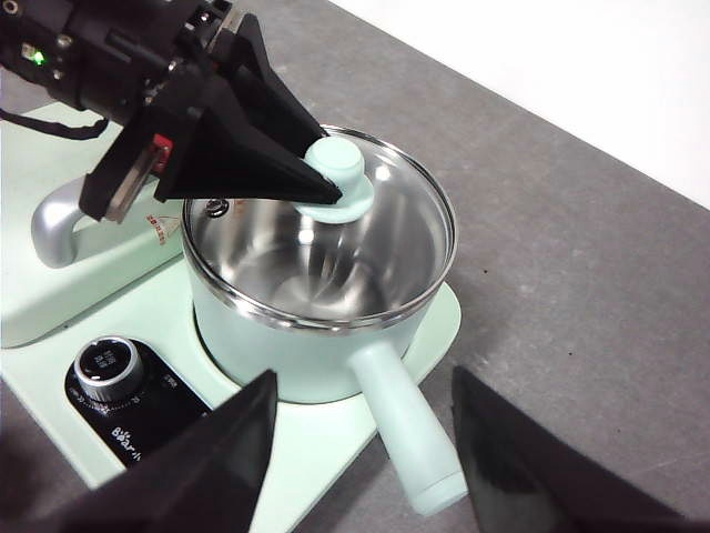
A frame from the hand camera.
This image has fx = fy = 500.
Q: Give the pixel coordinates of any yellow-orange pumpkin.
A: I can't see the yellow-orange pumpkin here.
Q: Let me know the depth of the point at 308,313. [cm]
A: Roughly 35.0 centimetres.
Q: Estimate how far from the lens the point at 638,281 is. [cm]
A: Looks like 51.0 centimetres.
